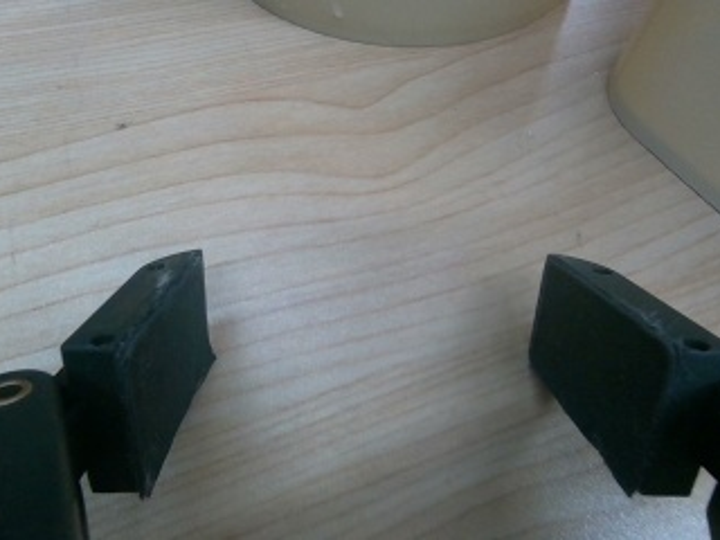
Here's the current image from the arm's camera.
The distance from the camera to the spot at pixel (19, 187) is 11.8 cm.
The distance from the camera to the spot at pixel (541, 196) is 12.7 cm.
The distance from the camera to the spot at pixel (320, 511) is 9.0 cm.
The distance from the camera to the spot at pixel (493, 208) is 12.5 cm.
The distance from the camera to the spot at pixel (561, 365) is 8.6 cm.
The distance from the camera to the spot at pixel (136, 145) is 12.7 cm.
